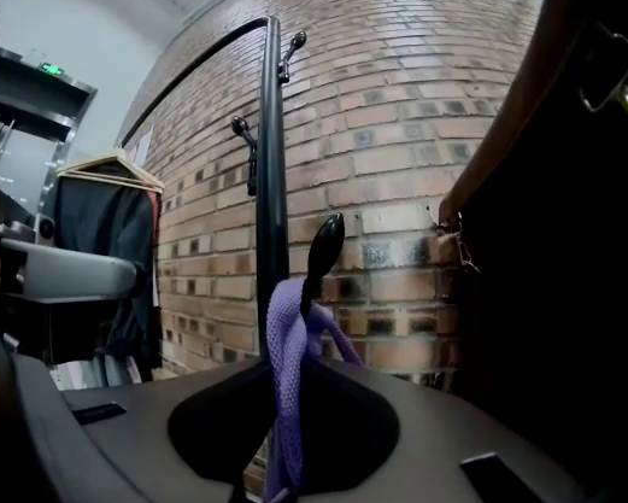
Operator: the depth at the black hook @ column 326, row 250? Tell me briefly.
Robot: Measured from the camera, the black hook @ column 326, row 250 is 11.4 centimetres away.
